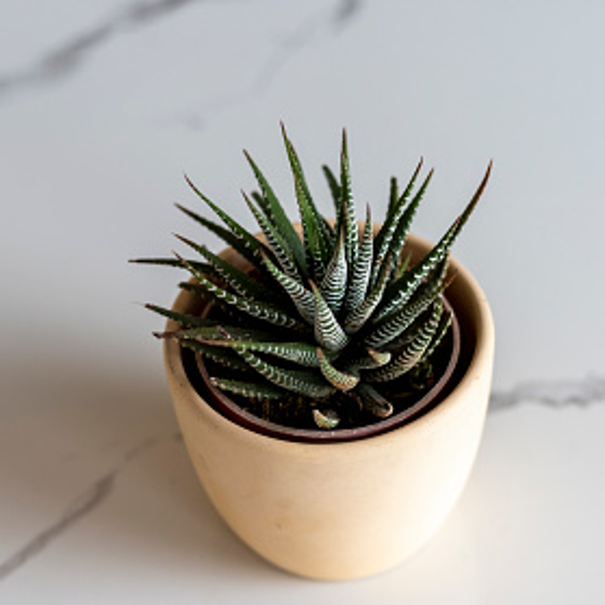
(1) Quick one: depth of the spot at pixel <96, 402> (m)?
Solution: 0.553 m.
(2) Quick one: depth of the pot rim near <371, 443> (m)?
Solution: 0.455 m.
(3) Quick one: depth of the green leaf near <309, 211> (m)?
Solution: 0.466 m.
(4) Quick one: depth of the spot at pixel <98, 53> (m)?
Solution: 0.655 m.
